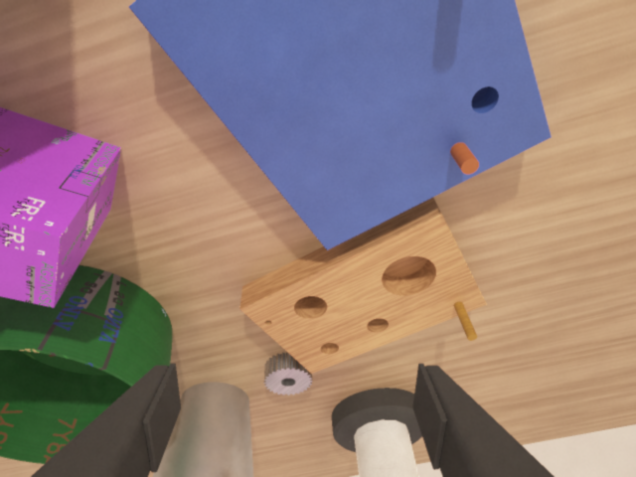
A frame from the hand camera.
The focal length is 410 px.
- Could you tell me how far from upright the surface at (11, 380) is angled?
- approximately 7°
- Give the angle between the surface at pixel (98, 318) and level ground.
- approximately 85°
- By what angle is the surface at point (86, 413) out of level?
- approximately 85°
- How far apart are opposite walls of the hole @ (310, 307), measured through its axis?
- approximately 0.022 metres
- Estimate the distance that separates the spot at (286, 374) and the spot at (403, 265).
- approximately 0.131 metres
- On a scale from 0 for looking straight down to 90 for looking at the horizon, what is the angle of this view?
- approximately 39°
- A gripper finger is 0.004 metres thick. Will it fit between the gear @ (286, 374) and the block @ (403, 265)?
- yes
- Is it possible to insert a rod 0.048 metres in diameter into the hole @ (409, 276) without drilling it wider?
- no
